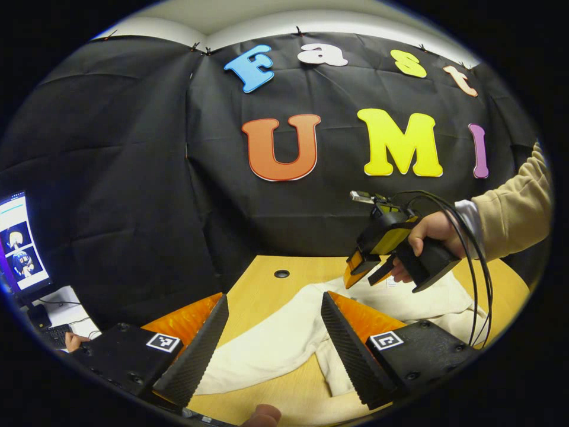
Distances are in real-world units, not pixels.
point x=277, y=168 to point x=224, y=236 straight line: 42.9 cm
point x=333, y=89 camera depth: 59.5 cm
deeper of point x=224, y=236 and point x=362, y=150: point x=224, y=236
